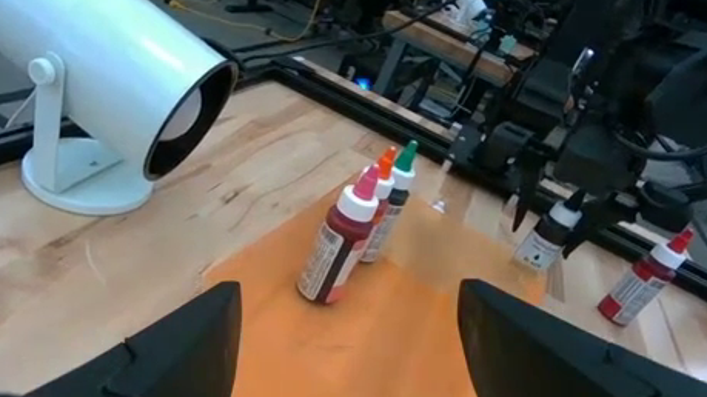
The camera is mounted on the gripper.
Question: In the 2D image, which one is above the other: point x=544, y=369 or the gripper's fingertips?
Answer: the gripper's fingertips

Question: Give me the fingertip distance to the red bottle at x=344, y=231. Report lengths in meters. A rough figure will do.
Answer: ~0.26 m

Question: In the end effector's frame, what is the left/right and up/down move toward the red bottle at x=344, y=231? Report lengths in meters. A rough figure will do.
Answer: right by 0.02 m / down by 0.08 m

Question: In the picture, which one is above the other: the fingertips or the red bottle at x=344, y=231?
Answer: the red bottle at x=344, y=231

